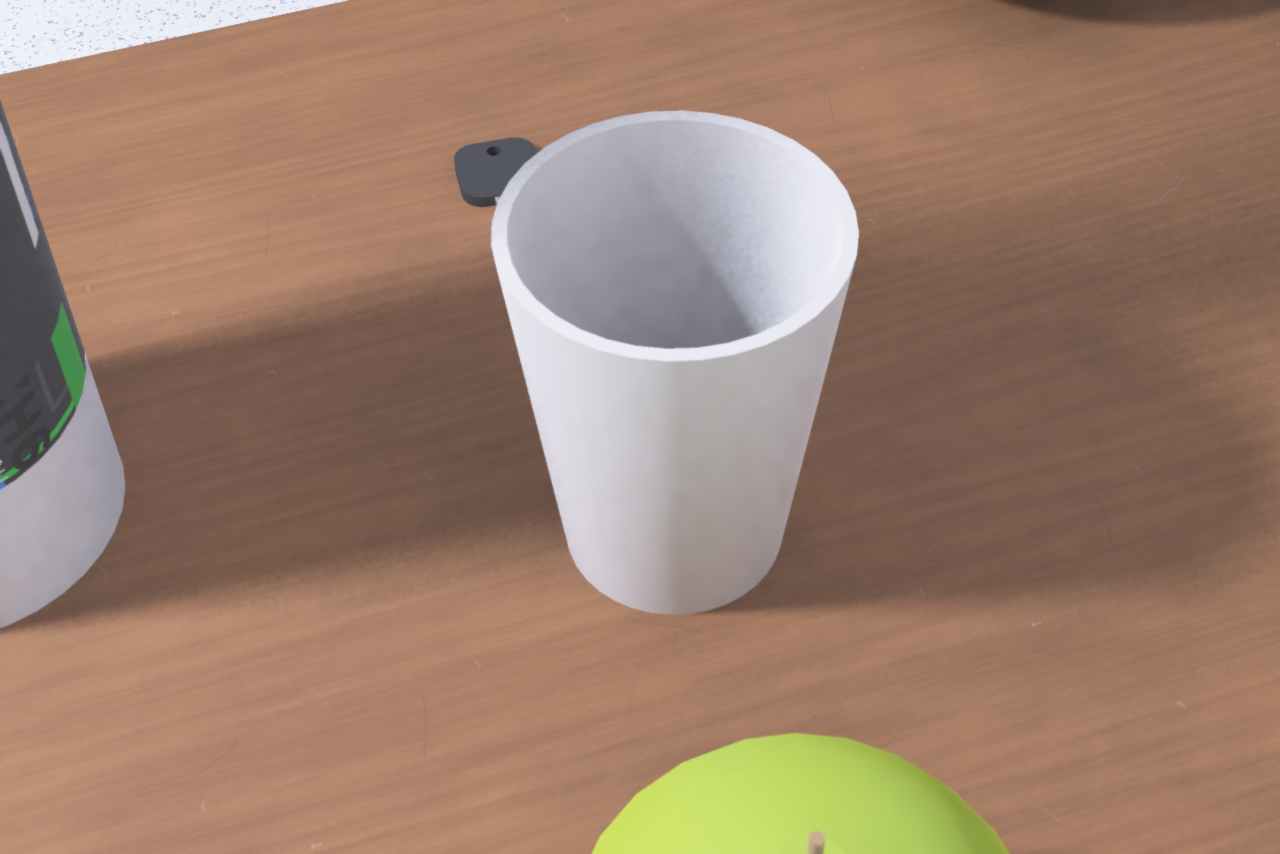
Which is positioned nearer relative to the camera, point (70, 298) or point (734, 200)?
point (734, 200)

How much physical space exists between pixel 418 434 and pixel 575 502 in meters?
0.07

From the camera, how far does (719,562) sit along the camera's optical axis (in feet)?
1.32

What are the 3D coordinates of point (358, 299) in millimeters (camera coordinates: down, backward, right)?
(-33, -485, -72)

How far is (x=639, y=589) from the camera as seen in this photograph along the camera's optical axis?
0.41m

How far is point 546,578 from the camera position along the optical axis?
425mm

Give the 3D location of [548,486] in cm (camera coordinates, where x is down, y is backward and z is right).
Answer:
(1.4, -44.3, -2.1)

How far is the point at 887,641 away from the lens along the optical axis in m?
0.41

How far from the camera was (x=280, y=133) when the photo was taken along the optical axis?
1.736ft

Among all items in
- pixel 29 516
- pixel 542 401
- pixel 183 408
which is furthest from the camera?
pixel 183 408

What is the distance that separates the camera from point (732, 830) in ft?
0.98

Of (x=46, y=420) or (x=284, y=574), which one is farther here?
(x=284, y=574)

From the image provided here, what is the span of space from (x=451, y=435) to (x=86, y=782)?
0.385 feet

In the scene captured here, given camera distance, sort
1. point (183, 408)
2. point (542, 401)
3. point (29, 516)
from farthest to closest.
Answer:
point (183, 408) > point (29, 516) > point (542, 401)

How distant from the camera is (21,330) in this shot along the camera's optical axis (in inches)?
14.86

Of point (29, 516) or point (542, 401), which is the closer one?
point (542, 401)

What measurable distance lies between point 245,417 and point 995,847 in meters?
0.23

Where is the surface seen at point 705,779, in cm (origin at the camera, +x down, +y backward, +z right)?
(5.8, -31.1, 1.1)

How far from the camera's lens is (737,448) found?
369 millimetres

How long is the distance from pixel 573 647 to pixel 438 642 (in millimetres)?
30

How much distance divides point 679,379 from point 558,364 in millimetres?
25

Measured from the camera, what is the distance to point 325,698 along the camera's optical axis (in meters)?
0.41

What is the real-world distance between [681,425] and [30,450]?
13.9 cm
